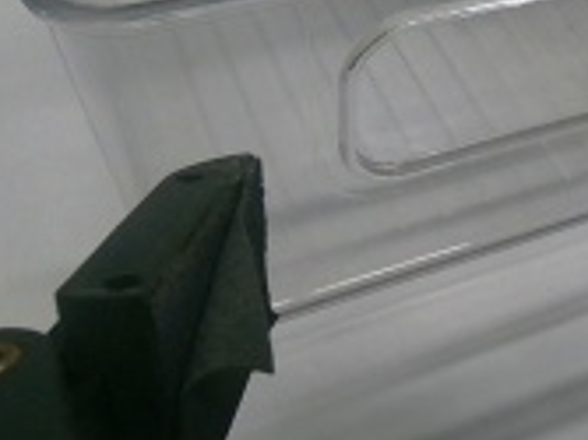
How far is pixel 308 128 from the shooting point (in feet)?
0.374

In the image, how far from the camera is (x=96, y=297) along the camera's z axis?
77 mm

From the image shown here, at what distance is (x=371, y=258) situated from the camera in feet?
0.546

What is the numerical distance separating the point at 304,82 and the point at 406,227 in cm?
7.1

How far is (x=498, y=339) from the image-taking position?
15.3 centimetres

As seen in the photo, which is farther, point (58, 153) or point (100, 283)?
point (58, 153)

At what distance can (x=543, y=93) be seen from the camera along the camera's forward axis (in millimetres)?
193

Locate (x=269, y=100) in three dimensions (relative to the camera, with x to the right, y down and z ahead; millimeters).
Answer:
(-3, -16, 107)

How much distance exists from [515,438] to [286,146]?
0.072m

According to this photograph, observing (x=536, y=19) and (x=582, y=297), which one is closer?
(x=582, y=297)

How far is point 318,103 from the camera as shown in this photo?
0.111 meters

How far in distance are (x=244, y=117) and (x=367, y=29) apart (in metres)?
0.021

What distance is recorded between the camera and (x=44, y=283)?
16.8 cm

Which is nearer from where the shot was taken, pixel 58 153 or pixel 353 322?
pixel 353 322

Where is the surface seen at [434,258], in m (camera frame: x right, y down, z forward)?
(0.031, 0.008, 0.166)

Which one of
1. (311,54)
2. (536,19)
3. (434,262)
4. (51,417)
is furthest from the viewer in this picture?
(536,19)

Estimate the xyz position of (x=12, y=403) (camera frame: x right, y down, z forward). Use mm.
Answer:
(-25, 17, 74)

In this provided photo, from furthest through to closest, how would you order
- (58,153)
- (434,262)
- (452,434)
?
(58,153) → (434,262) → (452,434)

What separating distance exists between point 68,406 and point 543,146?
0.139 meters

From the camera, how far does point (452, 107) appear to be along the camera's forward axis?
0.191 meters

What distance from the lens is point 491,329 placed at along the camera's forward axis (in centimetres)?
15.5

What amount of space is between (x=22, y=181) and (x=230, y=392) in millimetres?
108

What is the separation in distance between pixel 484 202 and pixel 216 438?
0.331 feet
